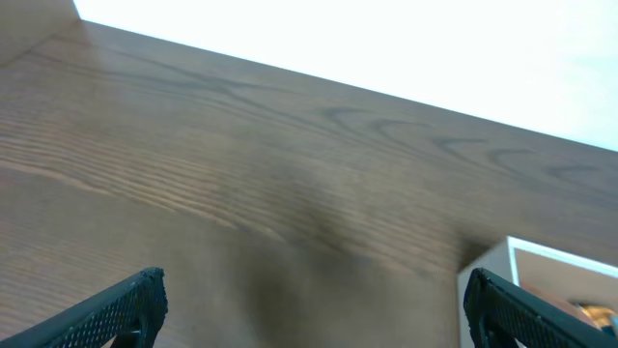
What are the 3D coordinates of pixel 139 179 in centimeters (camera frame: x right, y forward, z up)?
(-21.9, 39.7, -0.6)

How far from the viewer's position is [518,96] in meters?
0.532

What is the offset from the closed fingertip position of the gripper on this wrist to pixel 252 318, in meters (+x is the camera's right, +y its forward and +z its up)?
(-0.059, 0.220, -0.111)

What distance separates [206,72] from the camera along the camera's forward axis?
1.813ft

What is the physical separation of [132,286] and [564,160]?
67.5cm

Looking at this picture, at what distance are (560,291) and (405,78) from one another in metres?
0.380

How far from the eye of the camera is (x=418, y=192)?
0.450m

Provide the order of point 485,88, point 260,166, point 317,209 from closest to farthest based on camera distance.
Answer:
point 317,209 < point 260,166 < point 485,88

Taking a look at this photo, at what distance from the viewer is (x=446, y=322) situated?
1.121 feet

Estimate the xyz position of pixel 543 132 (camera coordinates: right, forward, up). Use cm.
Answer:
(43.2, 57.9, 7.8)

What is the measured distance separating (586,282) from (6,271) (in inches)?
22.88

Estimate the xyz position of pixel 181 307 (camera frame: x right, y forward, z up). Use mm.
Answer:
(-130, 312, -133)

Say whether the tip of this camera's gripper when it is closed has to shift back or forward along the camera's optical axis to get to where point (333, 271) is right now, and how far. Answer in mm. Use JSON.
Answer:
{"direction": "forward", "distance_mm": 264}

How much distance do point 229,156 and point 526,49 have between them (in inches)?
18.67

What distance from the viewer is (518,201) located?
1.536 feet

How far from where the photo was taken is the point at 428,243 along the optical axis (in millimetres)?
400

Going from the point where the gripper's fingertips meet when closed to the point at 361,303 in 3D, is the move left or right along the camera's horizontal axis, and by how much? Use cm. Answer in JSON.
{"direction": "right", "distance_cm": 5.6}

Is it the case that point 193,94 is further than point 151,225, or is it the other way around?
point 193,94

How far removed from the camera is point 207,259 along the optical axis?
0.346 metres

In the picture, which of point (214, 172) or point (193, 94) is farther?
point (193, 94)

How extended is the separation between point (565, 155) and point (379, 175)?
14.46 inches

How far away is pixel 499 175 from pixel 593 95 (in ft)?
0.675

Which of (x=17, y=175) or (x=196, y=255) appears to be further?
(x=17, y=175)

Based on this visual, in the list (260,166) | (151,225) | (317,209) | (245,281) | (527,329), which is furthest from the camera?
(260,166)

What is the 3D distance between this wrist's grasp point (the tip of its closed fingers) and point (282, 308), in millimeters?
255

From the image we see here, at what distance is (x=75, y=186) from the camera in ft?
1.240

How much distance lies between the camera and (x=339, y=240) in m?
0.385
